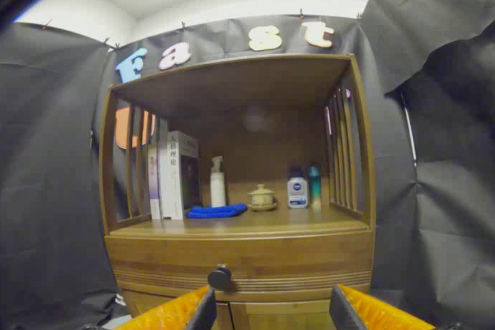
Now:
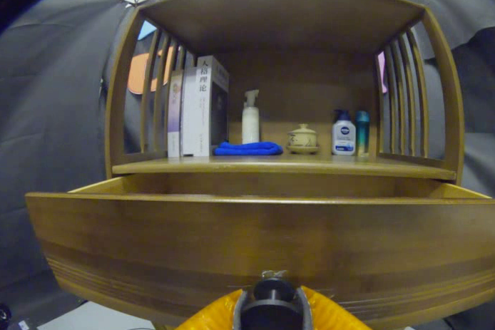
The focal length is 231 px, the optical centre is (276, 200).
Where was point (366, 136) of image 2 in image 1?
[318, 187]
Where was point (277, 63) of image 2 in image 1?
[237, 126]
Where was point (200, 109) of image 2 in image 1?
[173, 180]
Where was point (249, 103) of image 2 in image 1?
[216, 168]
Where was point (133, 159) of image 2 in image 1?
[124, 224]
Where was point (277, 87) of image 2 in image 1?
[240, 147]
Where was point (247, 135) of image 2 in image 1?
[215, 197]
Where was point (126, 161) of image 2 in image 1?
[119, 226]
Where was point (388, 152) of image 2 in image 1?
[335, 202]
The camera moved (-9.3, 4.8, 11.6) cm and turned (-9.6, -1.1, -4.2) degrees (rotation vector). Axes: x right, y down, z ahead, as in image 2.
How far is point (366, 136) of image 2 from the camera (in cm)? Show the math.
Same point in image 1: (318, 187)
Lens distortion: too large to triangulate
Estimated depth ≈ 56.9 cm
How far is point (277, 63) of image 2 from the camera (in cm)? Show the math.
Same point in image 1: (237, 126)
Lens distortion: too large to triangulate
Estimated depth ≈ 54.2 cm
